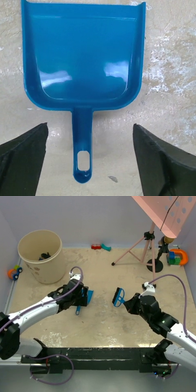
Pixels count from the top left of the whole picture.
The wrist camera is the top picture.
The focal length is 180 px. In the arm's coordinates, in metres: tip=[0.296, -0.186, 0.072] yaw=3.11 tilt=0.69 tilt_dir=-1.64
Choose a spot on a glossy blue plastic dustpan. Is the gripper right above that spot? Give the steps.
Glossy blue plastic dustpan: pixel (83, 61)
Where the gripper would land: (90, 118)
Offset right in the image: about -0.008 m
Offset up in the image: about 0.059 m
Image right, in the arm's axes = (cos(yaw), sin(yaw)) = (cos(3.11), sin(3.11)) = (-1.000, 0.032)
Image up, in the arm's axes = (-sin(yaw), cos(yaw)) = (-0.032, -1.000)
Move = offset right * image right + offset up * image up = -0.008 * (-1.000, 0.032) + 0.059 * (-0.032, -1.000) = (0.006, -0.059) m
New position = tip + move = (0.296, -0.186) + (0.006, -0.059) = (0.302, -0.245) m
Distance to move = sqrt(0.006^2 + (-0.059)^2) = 0.059 m
Lined up (within 0.02 m)? 0.059 >= 0.02, so no
